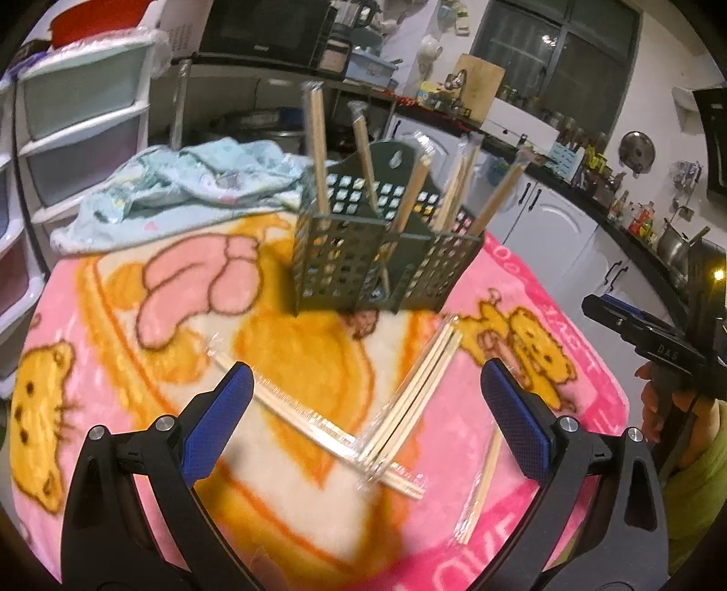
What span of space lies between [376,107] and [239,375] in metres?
1.58

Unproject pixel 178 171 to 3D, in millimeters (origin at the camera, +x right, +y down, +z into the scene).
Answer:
(-270, -174, 320)

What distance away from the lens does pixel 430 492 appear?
0.552 feet

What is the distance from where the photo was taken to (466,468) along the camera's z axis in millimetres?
189

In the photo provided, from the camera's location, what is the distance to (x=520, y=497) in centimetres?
17.0

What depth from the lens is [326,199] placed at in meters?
0.25

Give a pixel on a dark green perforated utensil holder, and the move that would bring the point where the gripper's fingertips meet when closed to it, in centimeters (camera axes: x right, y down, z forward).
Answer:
(381, 263), offset (1.8, -5.9, 12.5)

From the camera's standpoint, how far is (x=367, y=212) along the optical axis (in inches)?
10.32

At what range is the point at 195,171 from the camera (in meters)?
0.35

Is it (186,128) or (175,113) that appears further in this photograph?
(186,128)

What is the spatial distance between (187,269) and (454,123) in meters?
1.40

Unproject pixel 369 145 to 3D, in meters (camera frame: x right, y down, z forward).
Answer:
(0.007, -0.137, 0.241)

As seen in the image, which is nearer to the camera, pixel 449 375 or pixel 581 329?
pixel 449 375

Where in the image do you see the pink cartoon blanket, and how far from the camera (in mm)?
[567,328], 408 mm

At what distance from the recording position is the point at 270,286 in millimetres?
281

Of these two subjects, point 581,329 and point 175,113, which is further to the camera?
point 581,329

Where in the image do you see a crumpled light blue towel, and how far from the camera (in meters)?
[181, 186], 0.318 meters

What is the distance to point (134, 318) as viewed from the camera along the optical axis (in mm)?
196

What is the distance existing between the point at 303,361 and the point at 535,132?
1998mm

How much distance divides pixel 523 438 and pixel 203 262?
1.040ft
